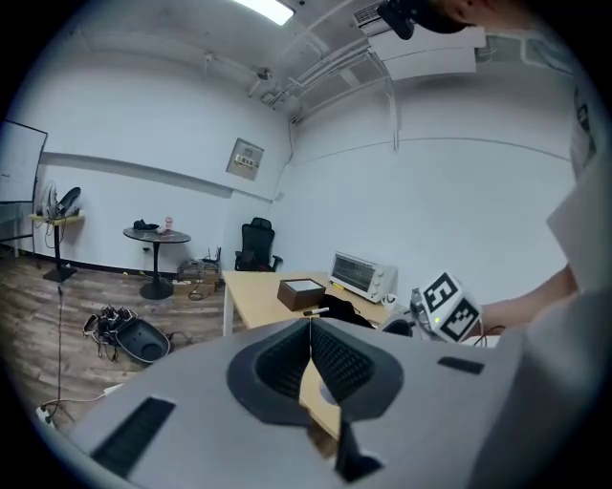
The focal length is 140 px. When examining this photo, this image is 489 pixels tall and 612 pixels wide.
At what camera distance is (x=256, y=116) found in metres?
1.759

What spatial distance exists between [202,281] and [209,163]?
1.608 m

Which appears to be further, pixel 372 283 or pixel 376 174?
pixel 376 174

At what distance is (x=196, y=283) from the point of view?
1598 mm

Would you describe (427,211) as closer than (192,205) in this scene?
Yes

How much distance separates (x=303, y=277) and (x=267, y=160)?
1989mm

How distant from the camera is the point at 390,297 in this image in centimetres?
78.3

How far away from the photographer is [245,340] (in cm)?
7.0

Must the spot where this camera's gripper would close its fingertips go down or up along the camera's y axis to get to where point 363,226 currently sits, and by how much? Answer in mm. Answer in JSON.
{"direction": "up", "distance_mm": 213}

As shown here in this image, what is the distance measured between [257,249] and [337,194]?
4.595ft

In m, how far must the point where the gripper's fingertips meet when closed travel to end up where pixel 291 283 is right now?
0.585

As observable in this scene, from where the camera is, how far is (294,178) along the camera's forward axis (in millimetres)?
2131

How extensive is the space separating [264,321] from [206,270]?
176.0cm

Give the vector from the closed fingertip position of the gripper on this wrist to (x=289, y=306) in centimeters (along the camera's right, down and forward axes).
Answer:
(-8.4, 21.5, 48.5)

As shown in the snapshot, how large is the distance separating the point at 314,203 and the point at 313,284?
123.3cm

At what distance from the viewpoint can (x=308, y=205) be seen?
181.5 cm

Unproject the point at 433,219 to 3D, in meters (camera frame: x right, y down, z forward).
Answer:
(0.903, -0.182, 0.823)

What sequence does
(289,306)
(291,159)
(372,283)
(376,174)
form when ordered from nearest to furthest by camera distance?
(289,306)
(372,283)
(376,174)
(291,159)

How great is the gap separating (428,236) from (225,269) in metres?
2.513

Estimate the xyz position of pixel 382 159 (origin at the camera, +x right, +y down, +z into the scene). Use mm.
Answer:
(703, -803, 1141)

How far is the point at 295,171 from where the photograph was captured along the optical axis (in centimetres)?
212.0

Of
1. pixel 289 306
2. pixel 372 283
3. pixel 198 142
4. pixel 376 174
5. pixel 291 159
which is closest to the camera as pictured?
pixel 289 306

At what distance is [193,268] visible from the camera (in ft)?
5.282

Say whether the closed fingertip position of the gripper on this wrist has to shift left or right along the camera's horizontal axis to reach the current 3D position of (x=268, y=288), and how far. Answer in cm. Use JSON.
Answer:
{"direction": "left", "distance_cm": 21.6}

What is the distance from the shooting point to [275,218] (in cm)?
234.1

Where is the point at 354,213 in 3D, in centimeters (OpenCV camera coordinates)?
(45.5, -29.9, 132.2)

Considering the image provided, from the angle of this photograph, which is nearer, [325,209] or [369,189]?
[369,189]
